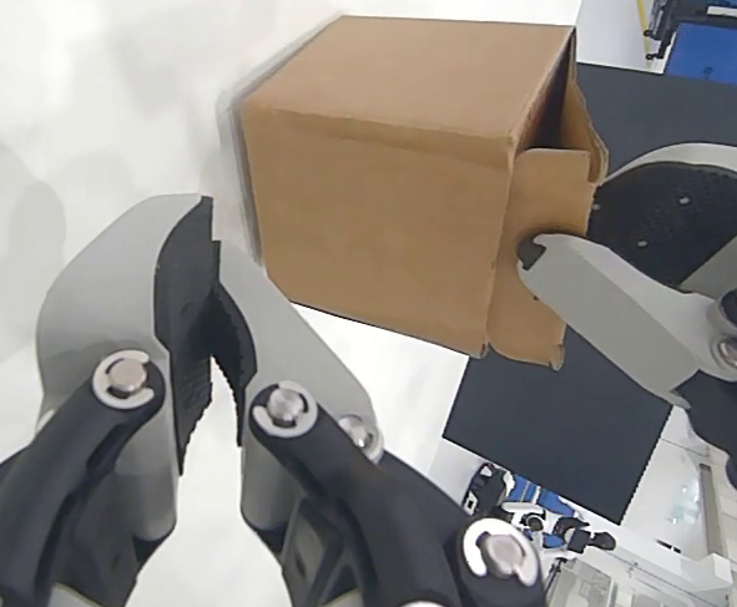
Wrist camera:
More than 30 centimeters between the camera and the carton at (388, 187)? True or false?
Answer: false
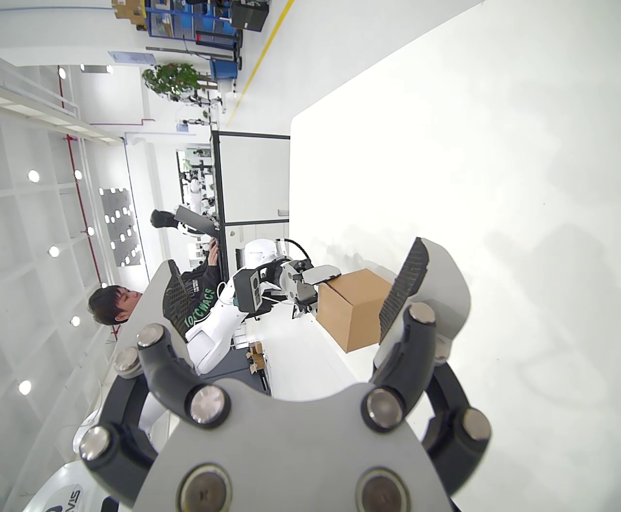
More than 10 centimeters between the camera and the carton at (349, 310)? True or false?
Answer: true
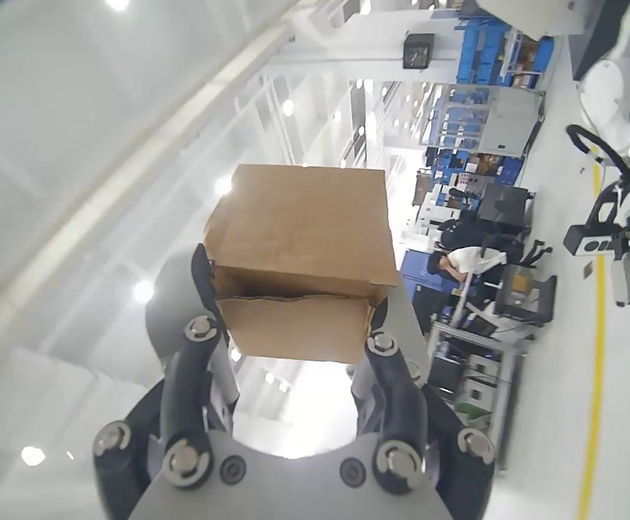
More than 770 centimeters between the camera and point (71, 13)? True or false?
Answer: false
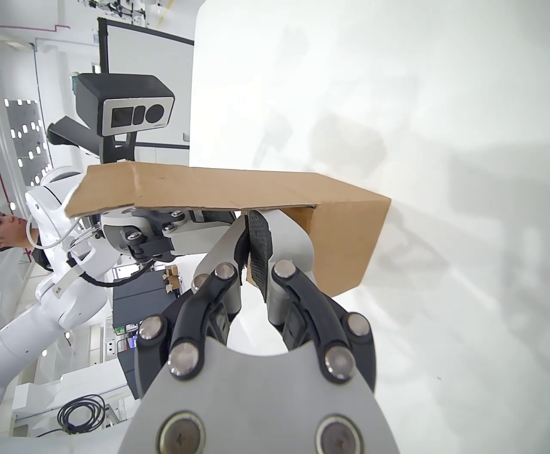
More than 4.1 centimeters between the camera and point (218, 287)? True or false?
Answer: true
